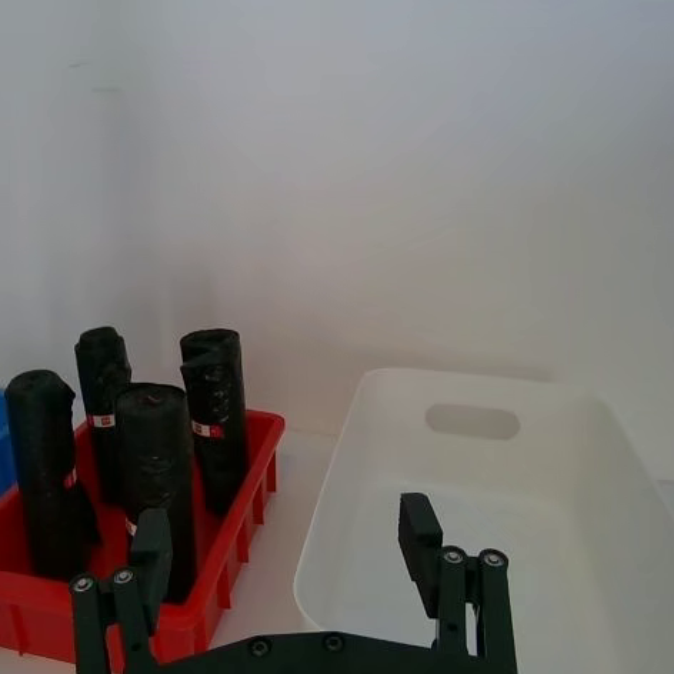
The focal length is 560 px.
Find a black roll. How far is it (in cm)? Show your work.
Pixel: (60, 517)
Opposite edges: (18, 480), (74, 470)
Span in pixels = sqrt((74 - 18)^2 + (480 - 470)^2) = 57 px
Real span: about 3.6 cm
Distance from the camera = focal length * real span / span in pixels = 560 * 3.6 / 57 = 35.4 cm
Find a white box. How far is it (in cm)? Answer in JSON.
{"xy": [529, 470], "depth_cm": 48.6}
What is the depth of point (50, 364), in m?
0.688
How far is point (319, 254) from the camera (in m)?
0.545
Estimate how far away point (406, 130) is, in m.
0.480
